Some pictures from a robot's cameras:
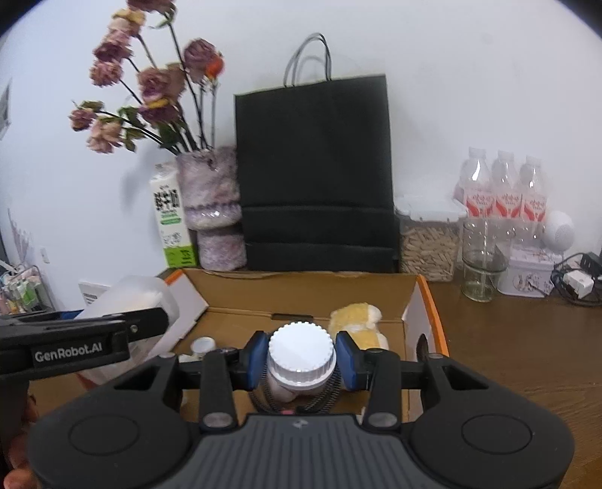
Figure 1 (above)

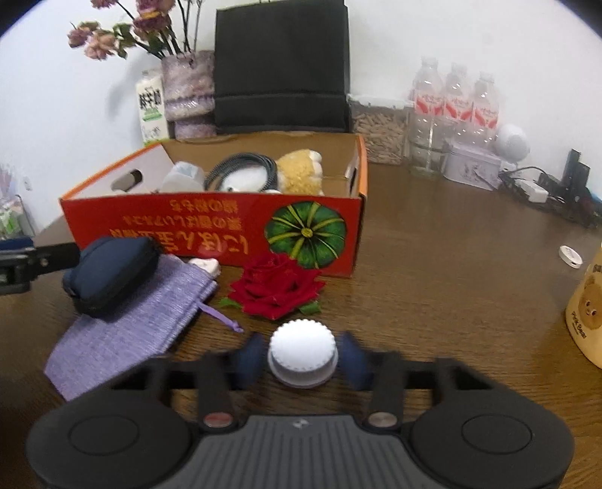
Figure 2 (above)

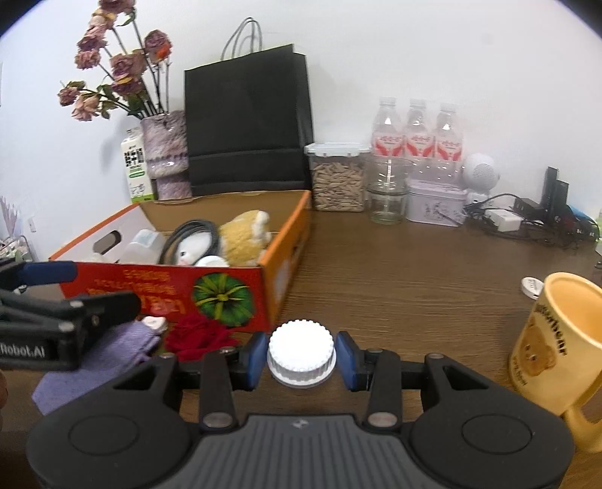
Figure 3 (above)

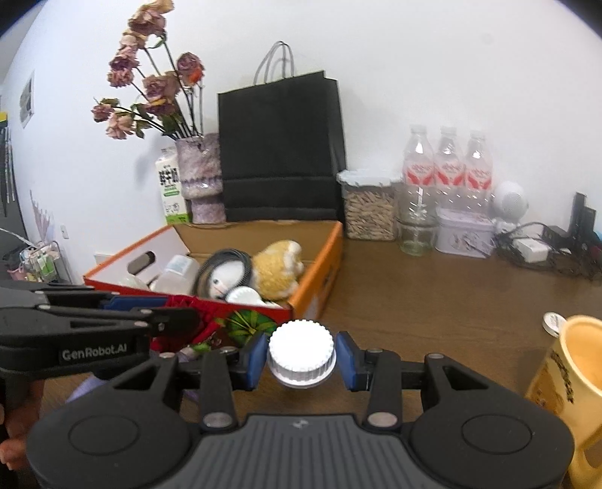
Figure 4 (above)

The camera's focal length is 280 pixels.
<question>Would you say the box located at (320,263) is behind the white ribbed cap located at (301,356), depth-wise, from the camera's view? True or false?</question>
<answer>True</answer>
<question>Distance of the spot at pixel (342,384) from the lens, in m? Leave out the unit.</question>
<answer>0.234</answer>
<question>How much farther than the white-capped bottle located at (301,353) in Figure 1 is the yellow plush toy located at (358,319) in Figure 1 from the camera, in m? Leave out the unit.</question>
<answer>0.140</answer>
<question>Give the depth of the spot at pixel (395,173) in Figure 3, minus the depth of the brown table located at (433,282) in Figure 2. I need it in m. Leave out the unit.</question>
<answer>0.243</answer>
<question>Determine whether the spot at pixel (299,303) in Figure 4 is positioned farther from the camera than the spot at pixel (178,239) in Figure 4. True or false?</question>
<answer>False</answer>
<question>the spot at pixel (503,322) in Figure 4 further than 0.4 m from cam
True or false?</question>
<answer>False</answer>
